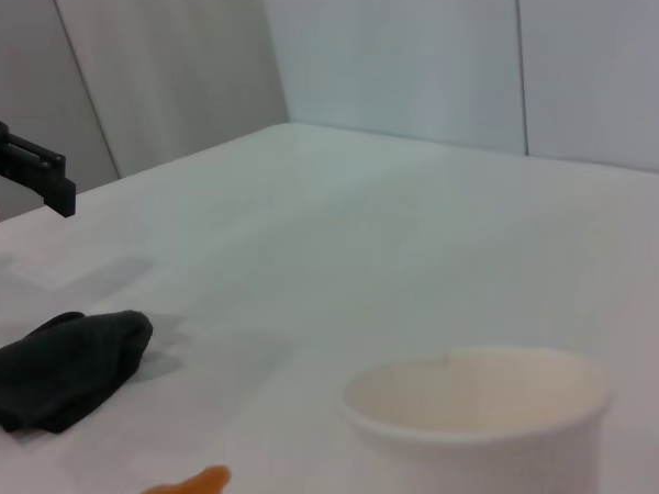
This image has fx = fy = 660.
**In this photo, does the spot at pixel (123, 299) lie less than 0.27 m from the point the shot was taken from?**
Nope.

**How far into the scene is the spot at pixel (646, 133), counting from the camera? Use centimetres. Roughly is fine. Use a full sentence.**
The range from the camera to the spot at pixel (646, 133) is 47 cm.

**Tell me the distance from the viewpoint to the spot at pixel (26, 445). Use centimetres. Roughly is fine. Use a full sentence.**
The camera is separated from the spot at pixel (26, 445) by 34 cm.

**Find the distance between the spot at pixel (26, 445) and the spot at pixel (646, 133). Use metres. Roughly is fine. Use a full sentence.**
A string stretched from the spot at pixel (26, 445) to the spot at pixel (646, 133) would measure 0.43 m.

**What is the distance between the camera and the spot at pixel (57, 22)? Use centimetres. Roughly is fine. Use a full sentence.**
The spot at pixel (57, 22) appears at a camera distance of 164 cm.

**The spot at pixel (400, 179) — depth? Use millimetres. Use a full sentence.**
The spot at pixel (400, 179) sits 581 mm from the camera.

